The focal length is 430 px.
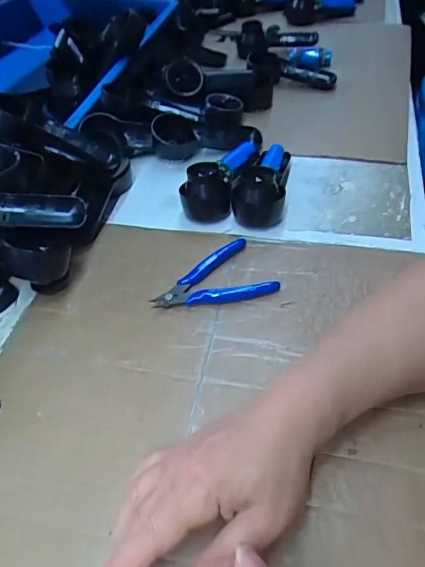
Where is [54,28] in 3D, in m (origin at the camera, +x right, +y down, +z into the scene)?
(-0.309, -0.500, 0.843)

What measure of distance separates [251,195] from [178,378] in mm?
220

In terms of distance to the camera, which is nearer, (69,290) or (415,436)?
(415,436)

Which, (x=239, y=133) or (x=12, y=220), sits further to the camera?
(x=239, y=133)

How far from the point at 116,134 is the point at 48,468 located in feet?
1.45

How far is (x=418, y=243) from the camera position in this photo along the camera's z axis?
46.6 cm

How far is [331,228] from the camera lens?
0.49 m

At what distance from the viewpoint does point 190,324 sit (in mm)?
413

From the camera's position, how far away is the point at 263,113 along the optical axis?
2.241 feet

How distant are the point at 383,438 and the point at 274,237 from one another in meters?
0.24

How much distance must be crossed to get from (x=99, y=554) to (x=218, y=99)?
0.57 m

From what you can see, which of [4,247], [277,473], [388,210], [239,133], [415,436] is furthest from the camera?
[239,133]

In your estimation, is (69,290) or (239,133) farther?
(239,133)

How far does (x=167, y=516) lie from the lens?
0.795 ft

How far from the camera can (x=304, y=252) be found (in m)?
0.47

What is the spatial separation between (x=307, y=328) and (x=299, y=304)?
0.097ft

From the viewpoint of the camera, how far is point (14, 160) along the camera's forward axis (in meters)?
0.46

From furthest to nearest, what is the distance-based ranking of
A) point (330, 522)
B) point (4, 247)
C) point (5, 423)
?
1. point (4, 247)
2. point (5, 423)
3. point (330, 522)

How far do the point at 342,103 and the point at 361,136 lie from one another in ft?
0.49

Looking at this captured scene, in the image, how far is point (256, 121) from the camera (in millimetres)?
698

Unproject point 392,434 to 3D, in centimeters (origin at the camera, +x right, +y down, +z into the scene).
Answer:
(13.6, 11.5, 32.6)

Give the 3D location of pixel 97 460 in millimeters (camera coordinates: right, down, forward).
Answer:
(-87, 135, 327)

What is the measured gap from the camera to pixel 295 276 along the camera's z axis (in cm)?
44.1
